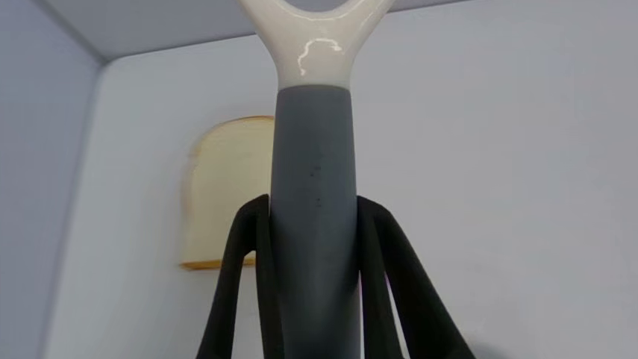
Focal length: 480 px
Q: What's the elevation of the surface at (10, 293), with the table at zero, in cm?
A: 5.0cm
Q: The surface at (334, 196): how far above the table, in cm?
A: 27.4cm
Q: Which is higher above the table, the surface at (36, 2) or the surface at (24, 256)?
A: The surface at (36, 2)
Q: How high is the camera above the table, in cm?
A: 37.6cm
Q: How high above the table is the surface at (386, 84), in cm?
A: 0.0cm
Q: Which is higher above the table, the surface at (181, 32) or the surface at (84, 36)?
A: The surface at (84, 36)
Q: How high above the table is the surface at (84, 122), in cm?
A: 0.0cm
